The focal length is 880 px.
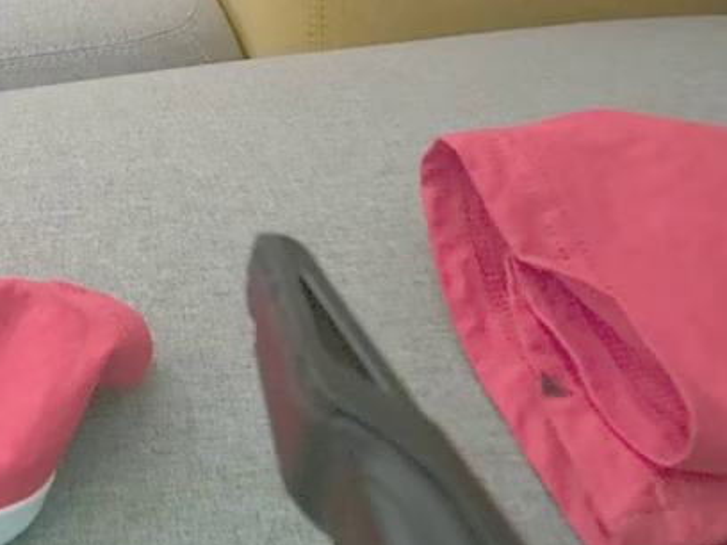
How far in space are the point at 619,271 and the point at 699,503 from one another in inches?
2.23

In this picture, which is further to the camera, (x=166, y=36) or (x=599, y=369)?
(x=166, y=36)

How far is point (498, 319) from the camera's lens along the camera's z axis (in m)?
0.26

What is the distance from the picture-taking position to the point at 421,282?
28.7 centimetres

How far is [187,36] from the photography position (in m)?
0.63

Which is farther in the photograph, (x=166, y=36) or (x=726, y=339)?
(x=166, y=36)

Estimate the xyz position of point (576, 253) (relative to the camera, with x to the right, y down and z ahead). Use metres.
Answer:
(0.049, -0.005, 0.245)

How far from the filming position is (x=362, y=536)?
80 mm

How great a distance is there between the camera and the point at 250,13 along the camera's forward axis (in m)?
0.66

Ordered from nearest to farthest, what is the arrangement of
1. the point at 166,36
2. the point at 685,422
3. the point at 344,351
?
the point at 344,351 → the point at 685,422 → the point at 166,36

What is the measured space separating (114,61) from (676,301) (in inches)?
18.12

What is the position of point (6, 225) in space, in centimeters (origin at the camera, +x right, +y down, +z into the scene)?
(-12.4, -1.6, 29.7)

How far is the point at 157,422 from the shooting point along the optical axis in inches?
9.06

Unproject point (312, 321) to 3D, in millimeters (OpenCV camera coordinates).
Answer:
(-5, 5, 95)

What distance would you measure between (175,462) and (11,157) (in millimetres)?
181

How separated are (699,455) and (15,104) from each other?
32.8cm

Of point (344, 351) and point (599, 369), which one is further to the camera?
point (599, 369)

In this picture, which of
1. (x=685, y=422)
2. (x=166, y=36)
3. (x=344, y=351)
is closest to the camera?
(x=344, y=351)

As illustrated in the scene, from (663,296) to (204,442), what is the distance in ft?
0.37

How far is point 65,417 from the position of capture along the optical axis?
201mm

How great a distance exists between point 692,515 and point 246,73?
0.30 metres

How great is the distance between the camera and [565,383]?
0.764 feet

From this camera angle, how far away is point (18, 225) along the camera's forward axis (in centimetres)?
29.7
